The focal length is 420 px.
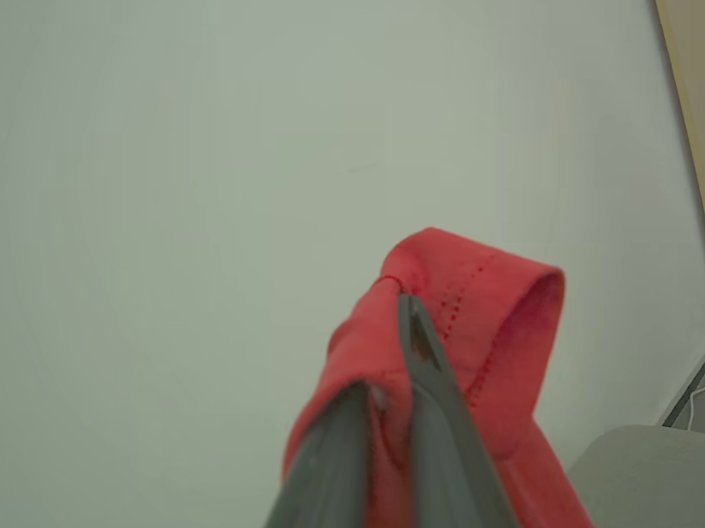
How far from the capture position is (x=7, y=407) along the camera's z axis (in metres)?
0.34

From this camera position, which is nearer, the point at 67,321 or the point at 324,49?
the point at 67,321

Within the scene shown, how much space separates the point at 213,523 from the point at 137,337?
0.647 feet

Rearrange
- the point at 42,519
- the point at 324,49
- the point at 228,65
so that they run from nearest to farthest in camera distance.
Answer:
1. the point at 42,519
2. the point at 228,65
3. the point at 324,49

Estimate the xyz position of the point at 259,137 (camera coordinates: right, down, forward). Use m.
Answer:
(-0.094, -0.130, 0.436)

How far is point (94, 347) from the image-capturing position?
1.207ft

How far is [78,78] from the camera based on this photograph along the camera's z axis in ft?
1.20

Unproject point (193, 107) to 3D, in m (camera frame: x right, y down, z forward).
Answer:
(-0.151, -0.149, 0.406)

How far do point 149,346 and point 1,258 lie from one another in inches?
5.15

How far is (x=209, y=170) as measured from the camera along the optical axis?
1.350ft

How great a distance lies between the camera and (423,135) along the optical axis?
55.3 centimetres

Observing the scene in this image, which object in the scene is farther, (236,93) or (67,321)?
(236,93)

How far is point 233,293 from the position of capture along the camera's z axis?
0.42m

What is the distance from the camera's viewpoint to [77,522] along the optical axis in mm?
353

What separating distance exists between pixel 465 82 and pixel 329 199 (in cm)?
29.1

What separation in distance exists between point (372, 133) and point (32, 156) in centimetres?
33.4

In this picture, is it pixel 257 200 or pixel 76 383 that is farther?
pixel 257 200

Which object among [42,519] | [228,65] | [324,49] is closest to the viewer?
[42,519]

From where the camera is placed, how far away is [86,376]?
0.36 meters

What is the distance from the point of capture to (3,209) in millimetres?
339

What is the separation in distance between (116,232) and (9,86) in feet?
0.45

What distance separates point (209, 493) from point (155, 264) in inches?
8.90

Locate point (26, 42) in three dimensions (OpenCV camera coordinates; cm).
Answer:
(-26.5, -18.1, 34.6)
